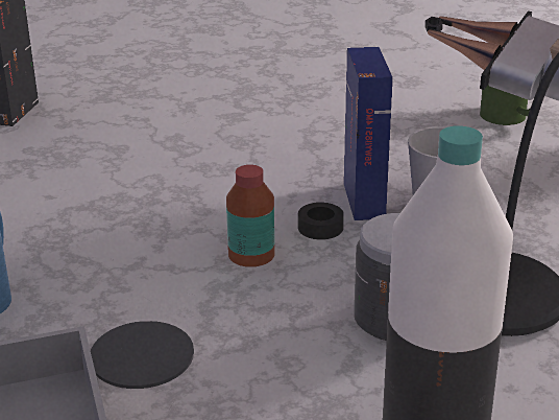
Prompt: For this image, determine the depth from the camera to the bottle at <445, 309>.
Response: ~74.2 centimeters

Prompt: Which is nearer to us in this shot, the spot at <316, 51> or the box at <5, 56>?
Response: The box at <5, 56>

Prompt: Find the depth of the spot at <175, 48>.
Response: ~170.9 centimeters

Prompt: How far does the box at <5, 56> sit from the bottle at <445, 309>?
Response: ~87.8 centimeters

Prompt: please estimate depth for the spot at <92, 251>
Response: ~117.5 centimeters

